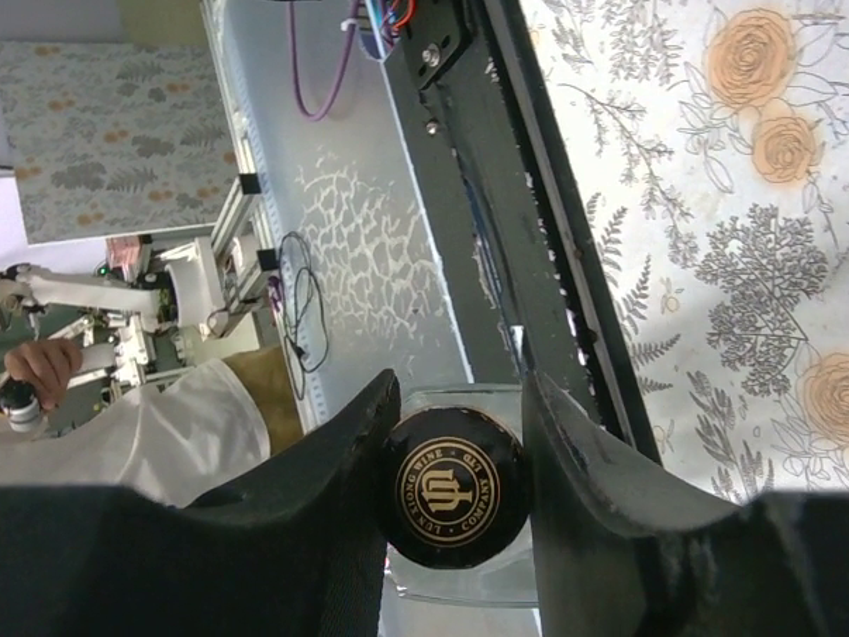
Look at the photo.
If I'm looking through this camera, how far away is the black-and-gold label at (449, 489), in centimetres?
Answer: 11.2 centimetres
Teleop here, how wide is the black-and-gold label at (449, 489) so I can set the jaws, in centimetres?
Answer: 1.8 centimetres
